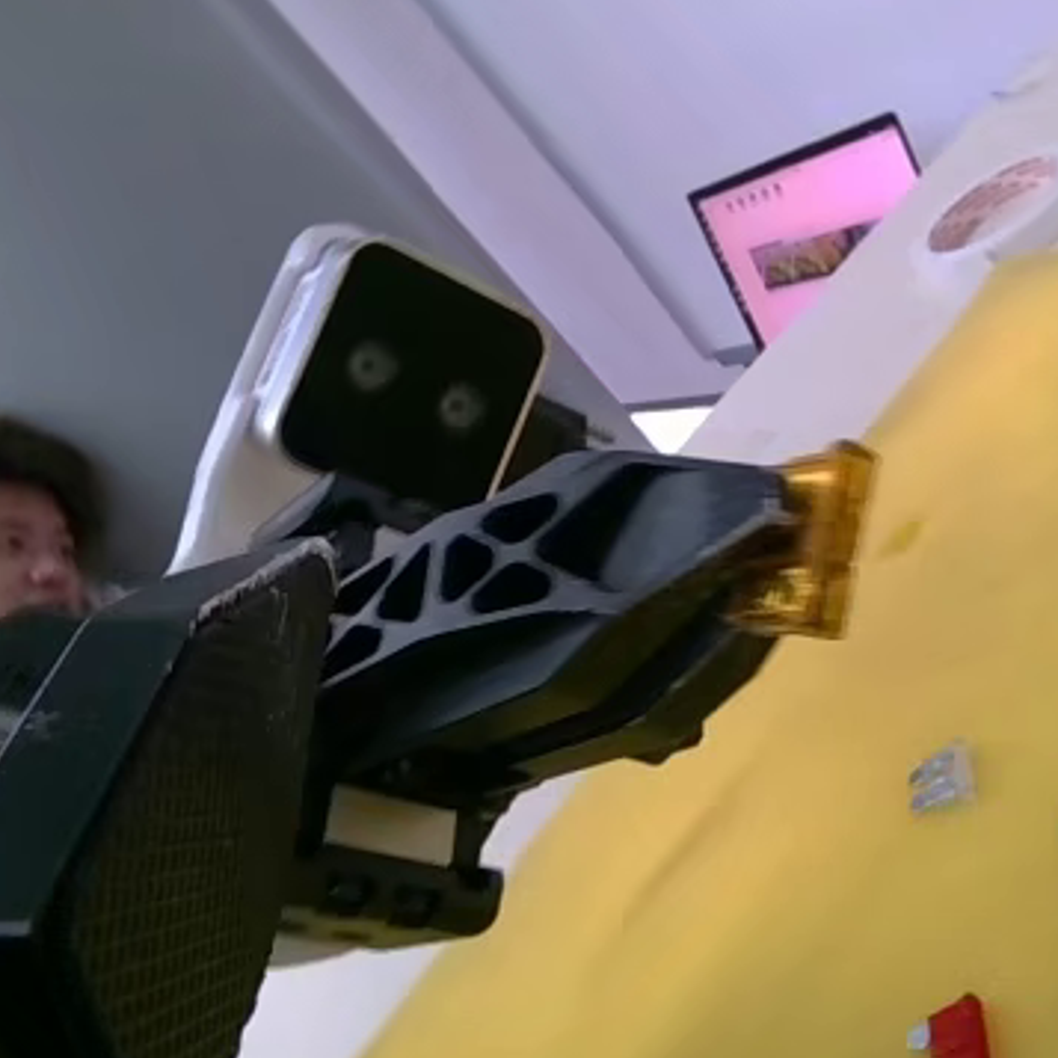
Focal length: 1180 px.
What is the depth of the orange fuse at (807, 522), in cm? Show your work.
True span ≈ 1.8 cm
Edge pixels: (785, 637), (821, 450)
Span in the image = sqrt((821 - 785)^2 + (637 - 450)^2) = 190 px
Depth = focal length * true span / span in the image = 1180 * 1.8 / 190 = 11.2 cm
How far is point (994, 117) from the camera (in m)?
0.785
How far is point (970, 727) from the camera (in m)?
0.331
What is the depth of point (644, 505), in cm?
12.3
